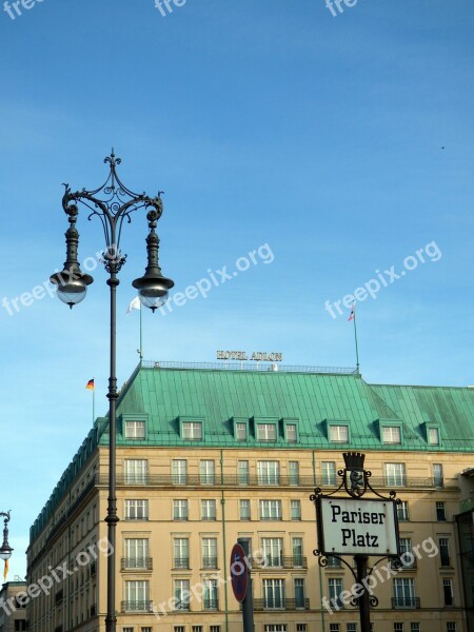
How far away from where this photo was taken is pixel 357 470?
754 inches

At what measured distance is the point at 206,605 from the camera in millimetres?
79500

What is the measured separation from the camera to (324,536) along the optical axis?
737 inches

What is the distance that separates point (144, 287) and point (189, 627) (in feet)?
198

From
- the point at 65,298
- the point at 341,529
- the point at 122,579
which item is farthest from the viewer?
the point at 122,579

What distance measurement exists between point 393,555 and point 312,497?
180cm

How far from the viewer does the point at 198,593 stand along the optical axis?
79.6 m

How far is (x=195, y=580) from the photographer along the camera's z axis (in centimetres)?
7994

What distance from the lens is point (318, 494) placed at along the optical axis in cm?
1922

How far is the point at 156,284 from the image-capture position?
23.0 metres

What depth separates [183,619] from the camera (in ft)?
258

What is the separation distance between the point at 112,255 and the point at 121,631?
5902 centimetres

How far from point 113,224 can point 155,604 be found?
59.6 meters

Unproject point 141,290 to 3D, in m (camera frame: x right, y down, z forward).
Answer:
(-2.06, -0.56, 23.00)

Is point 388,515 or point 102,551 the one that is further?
point 102,551

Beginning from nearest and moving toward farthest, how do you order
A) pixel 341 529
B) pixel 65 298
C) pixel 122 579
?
pixel 341 529
pixel 65 298
pixel 122 579

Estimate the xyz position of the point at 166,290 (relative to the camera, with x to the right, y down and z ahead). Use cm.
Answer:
(-152, -56, 2308)

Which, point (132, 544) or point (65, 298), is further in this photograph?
point (132, 544)

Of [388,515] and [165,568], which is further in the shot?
[165,568]

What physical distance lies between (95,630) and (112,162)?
6073cm

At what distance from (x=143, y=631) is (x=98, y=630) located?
353cm

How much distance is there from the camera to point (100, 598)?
260ft

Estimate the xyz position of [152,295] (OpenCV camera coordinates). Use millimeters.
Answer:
(-1835, -445, 23047)
